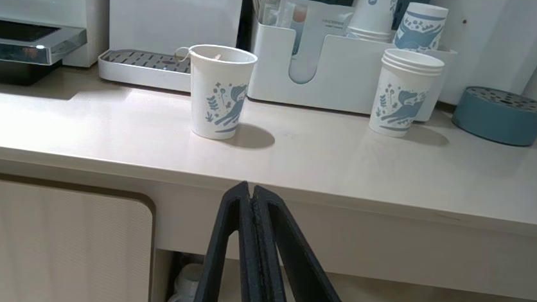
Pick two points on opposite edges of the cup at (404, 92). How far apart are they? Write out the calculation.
Actual span: about 11.3 cm
Edge pixels: (394, 136), (415, 52)
Span in the image = sqrt((415 - 394)^2 + (136 - 52)^2) = 87 px
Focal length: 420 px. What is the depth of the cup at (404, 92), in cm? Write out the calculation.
Distance from the camera = focal length * actual span / span in the image = 420 * 11.3 / 87 = 54.6 cm
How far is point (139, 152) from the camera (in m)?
0.430
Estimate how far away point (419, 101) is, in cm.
53.9
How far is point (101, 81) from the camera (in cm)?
59.7
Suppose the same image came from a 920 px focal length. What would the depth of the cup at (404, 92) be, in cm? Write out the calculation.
Distance from the camera = focal length * actual span / span in the image = 920 * 11.3 / 87 = 119.5 cm
